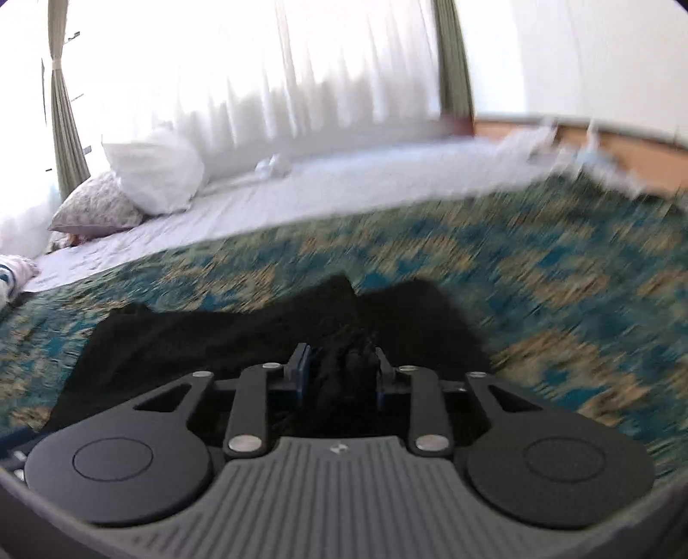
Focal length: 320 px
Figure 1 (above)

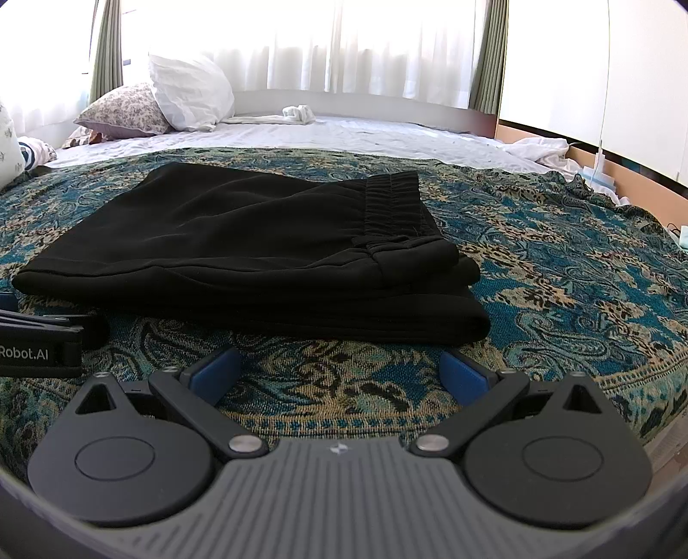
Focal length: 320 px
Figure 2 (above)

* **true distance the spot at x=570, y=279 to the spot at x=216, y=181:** 14.2 inches
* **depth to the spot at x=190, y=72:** 36.8 inches
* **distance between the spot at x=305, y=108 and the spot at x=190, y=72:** 19.8 inches
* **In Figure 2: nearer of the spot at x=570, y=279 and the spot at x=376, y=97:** The spot at x=570, y=279
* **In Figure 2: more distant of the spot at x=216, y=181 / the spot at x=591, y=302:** The spot at x=216, y=181
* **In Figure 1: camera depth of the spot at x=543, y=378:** 7.3 inches
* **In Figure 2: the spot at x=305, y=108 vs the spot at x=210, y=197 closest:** The spot at x=210, y=197
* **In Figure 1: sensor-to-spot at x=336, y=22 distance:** 51.0 inches
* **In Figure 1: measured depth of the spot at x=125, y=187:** 34.8 inches
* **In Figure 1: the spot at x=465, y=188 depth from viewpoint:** 25.1 inches
